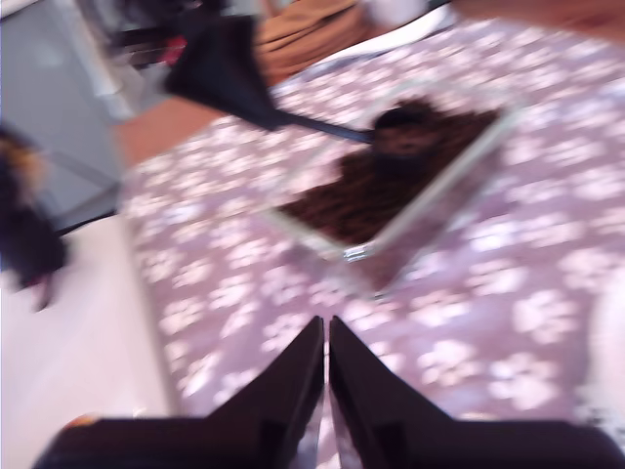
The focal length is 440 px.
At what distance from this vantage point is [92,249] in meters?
0.473

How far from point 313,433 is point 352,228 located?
206mm

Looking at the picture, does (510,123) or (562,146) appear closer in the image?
(510,123)

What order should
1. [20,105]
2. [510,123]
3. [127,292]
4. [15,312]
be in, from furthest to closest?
[20,105] → [15,312] → [127,292] → [510,123]

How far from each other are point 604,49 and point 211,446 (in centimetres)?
53.4

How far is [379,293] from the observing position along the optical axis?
30.5cm

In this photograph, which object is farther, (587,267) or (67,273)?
(67,273)

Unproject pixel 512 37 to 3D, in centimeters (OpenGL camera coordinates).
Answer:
(22.3, 23.0, -51.3)

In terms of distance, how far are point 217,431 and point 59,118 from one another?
6.817 ft

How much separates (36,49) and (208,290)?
175.2 centimetres

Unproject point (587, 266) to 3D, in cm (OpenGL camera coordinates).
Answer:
(16.9, -1.8, -28.0)

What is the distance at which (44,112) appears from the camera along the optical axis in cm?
175.6

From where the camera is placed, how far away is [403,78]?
531 mm

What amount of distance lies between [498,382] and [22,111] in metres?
2.020

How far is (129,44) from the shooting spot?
0.265 meters

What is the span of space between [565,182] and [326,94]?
0.327m

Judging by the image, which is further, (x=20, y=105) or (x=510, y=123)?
(x=20, y=105)

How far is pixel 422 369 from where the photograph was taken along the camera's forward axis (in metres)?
0.266

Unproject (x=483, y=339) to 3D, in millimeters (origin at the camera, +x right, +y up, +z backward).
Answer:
(99, -62, -267)

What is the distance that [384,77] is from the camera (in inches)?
21.61

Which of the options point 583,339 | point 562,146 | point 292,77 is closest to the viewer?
point 583,339

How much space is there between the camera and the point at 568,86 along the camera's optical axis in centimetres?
41.5

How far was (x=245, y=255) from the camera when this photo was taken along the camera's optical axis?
0.393 meters
